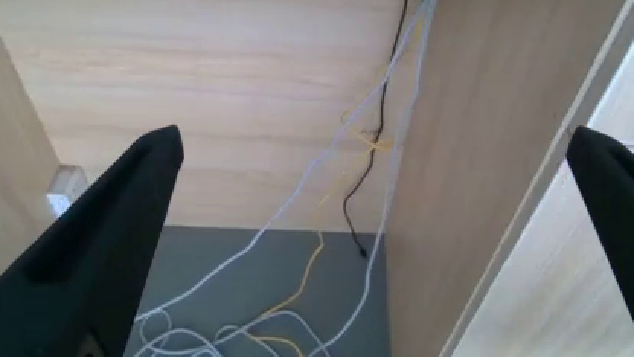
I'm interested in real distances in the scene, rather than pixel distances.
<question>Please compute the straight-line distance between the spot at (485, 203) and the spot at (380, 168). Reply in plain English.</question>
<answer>Best guess: 54cm.</answer>
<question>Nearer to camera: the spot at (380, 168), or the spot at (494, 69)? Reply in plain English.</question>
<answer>Closer: the spot at (494, 69)</answer>
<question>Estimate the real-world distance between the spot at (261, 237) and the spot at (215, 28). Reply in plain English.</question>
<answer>It's about 55cm.</answer>
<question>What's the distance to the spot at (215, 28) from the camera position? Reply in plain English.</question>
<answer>About 88cm.</answer>
